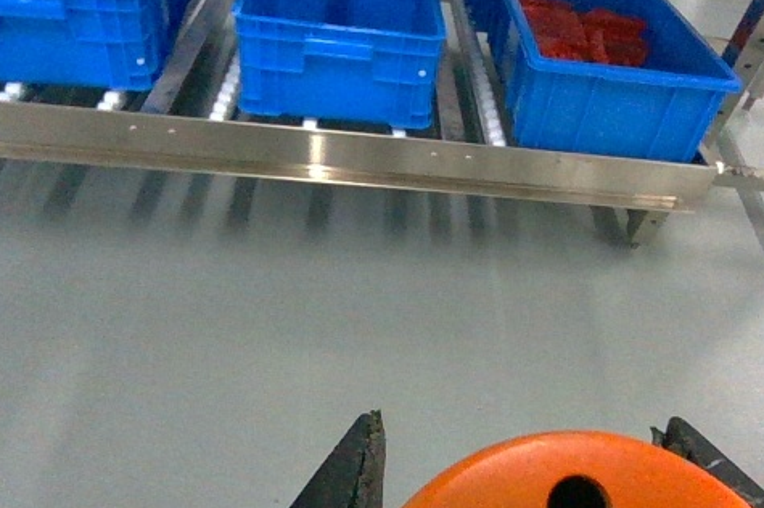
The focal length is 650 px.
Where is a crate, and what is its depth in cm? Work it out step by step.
Location: (351, 68)
Edges: (237, 22), (442, 41)
Span in the image = √((442 − 237)² + (41 − 22)²) = 206 px
Physical span ≈ 30.8 cm
Depth = focal length × physical span / span in the image = 650 × 30.8 / 206 = 97.2 cm
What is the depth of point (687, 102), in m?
1.07
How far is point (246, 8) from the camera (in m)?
1.02
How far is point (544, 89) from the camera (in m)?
1.03
